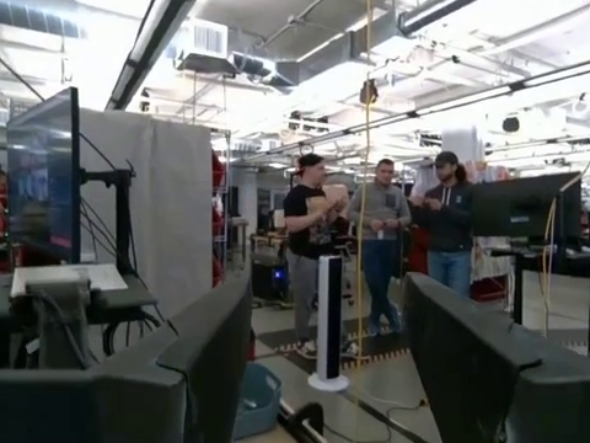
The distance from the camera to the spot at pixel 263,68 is 429.1 centimeters.
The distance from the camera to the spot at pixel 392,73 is 437.7 centimeters.
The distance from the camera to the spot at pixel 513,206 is 286.4 centimeters.
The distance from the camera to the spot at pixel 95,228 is 158.8 centimeters.
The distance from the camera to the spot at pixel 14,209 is 135.9 centimeters.
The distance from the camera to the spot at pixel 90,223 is 157.6 centimeters.
